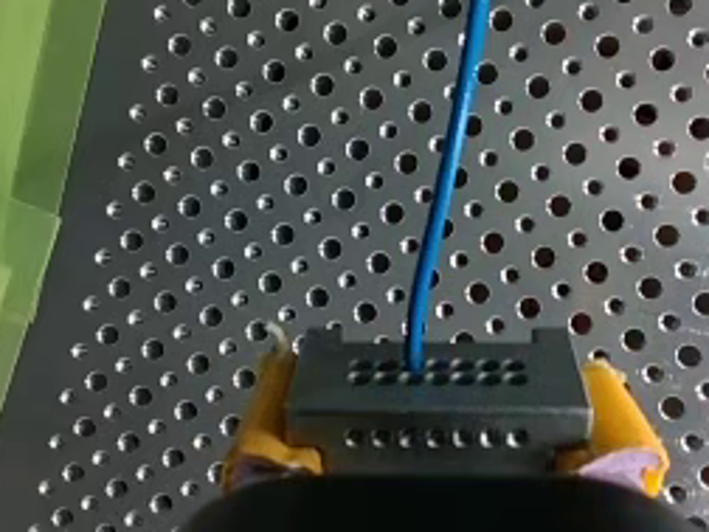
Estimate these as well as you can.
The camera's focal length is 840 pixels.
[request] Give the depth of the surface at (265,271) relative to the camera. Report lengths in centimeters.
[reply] The camera is 33.8 cm from the surface at (265,271).
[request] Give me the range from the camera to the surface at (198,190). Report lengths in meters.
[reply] It's roughly 0.343 m from the lens.
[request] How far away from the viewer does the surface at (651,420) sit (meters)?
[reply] Roughly 0.306 m.
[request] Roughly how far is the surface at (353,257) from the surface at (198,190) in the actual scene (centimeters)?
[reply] It's about 6.8 cm.
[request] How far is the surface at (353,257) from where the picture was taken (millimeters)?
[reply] About 330 mm from the camera.
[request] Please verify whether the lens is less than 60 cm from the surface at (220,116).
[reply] yep
